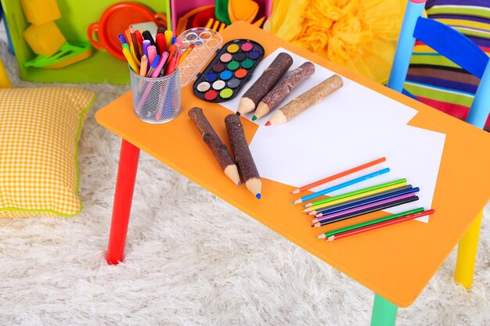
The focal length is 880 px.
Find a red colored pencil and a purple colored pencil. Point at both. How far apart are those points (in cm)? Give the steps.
Red colored pencil: at (380, 225), depth ≈ 134.5 cm
Purple colored pencil: at (365, 207), depth ≈ 137.2 cm
Difference in the image plane ≈ 3.3 cm
Depth difference = 137.2 − 134.5 = 2.7 cm
Total distance = √(difference in the image plane² + depth difference²) = √(3.3² + 2.7²) = 4.3 cm
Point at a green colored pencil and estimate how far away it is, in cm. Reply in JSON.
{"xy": [369, 223], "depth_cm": 134.9}
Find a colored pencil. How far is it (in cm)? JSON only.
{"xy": [365, 212], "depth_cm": 136.7}
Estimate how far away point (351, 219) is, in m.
1.362
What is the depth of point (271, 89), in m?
1.541
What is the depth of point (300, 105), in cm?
151.4
